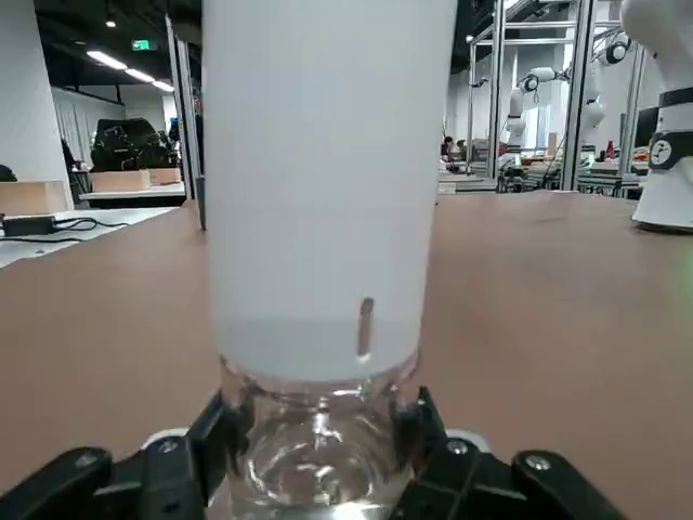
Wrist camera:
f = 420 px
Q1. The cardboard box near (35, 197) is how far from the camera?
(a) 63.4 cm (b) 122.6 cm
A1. b

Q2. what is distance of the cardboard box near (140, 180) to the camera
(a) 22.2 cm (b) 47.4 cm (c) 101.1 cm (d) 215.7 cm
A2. d

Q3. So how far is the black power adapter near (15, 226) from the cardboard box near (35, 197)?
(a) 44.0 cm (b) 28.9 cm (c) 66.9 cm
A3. a

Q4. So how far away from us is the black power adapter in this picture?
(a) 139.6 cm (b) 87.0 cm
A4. b

